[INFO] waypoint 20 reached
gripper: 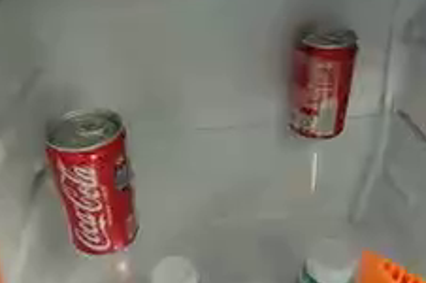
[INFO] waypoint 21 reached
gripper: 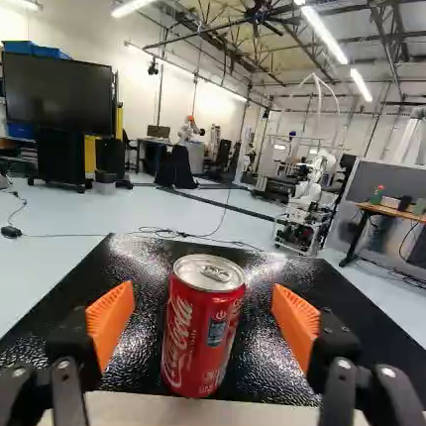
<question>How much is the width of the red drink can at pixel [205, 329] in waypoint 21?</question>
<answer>I'd put it at 53 mm.</answer>
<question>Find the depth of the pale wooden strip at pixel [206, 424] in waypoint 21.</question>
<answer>174 mm, roughly.</answer>
